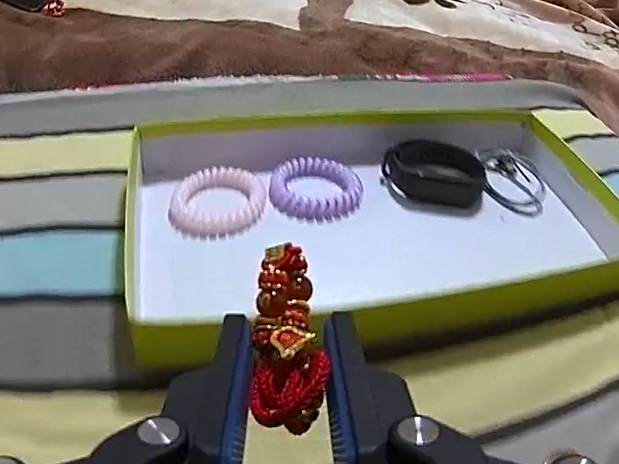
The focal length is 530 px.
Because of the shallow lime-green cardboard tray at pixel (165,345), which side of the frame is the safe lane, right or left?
Right.
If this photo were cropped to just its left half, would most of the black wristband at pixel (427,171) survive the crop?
No.
